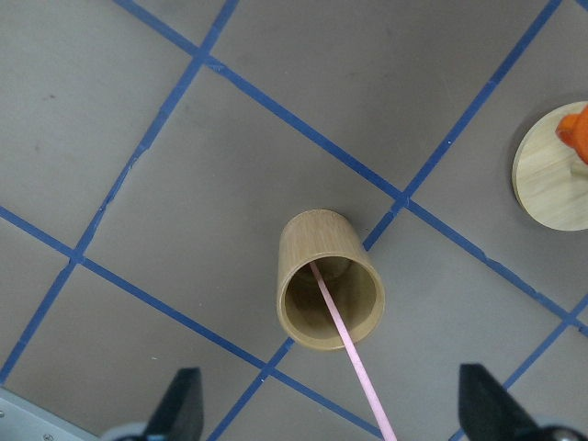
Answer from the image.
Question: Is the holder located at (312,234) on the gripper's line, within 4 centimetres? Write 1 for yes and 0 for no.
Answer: 1

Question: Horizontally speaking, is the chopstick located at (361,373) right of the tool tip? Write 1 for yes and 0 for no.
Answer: 1

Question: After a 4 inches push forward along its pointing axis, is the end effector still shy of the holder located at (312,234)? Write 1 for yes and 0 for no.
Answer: 1

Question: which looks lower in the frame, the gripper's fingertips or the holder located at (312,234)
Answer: the gripper's fingertips

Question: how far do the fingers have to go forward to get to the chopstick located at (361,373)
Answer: 0.131 metres

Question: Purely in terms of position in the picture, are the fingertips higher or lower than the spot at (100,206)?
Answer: lower

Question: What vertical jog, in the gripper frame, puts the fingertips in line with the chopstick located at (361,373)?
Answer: down: 0.064 metres

